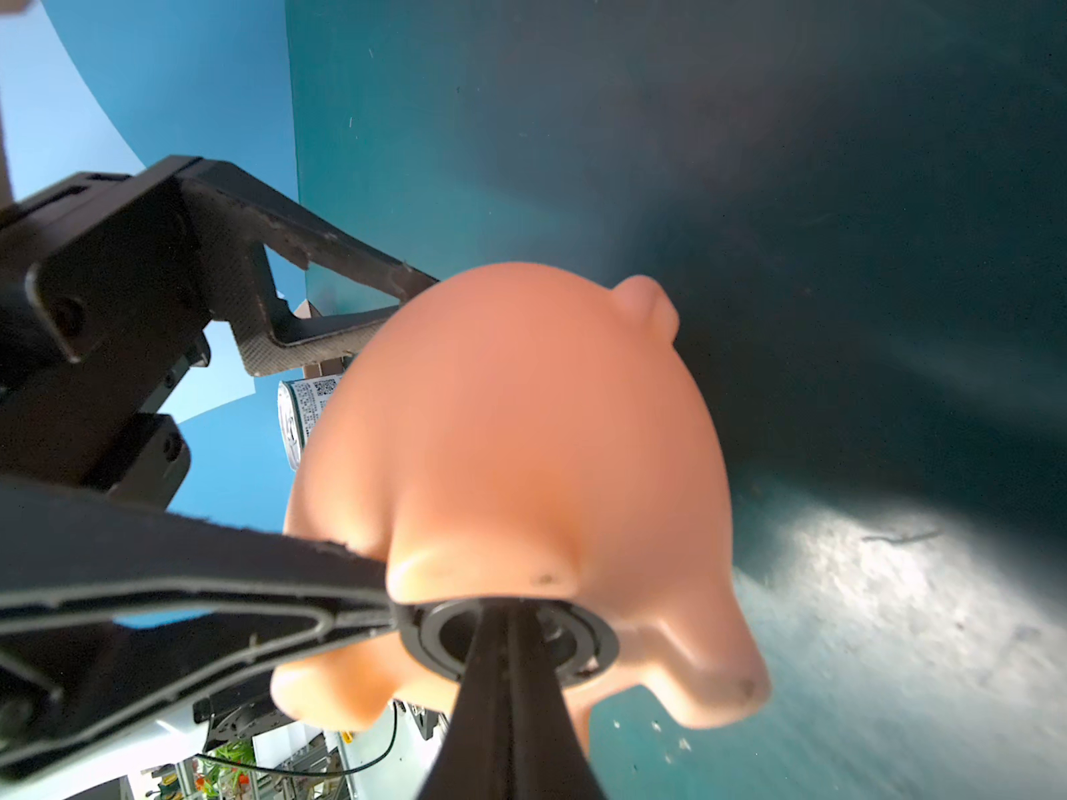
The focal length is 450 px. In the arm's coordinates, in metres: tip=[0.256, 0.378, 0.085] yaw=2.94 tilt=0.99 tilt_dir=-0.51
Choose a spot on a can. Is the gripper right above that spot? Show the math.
Can: at (303, 395)
Going straight down, the gripper lands at: (496, 637)
Gap right in the image ~ -0.298 m
Gap up in the image ~ -0.013 m (measured parallel to the ground, though from here the point appears above the landing spot)
Image right, in the arm's axes = (cos(yaw), sin(yaw)) = (cos(2.94), sin(2.94)) = (-0.980, 0.200)
Image up, in the arm's axes = (-sin(yaw), cos(yaw)) = (-0.200, -0.980)
Move = gap right * image right + gap up * image up = -0.298 * (-0.980, 0.200) + (-0.013) * (-0.200, -0.980) = (0.295, -0.047) m
New position = tip + move = (0.256, 0.378) + (0.295, -0.047) = (0.551, 0.331) m
Length of the move = sqrt(0.295**2 + (-0.047)**2) = 0.299 m
Lined up (within 0.02 m)? 0.299 >= 0.02, so no
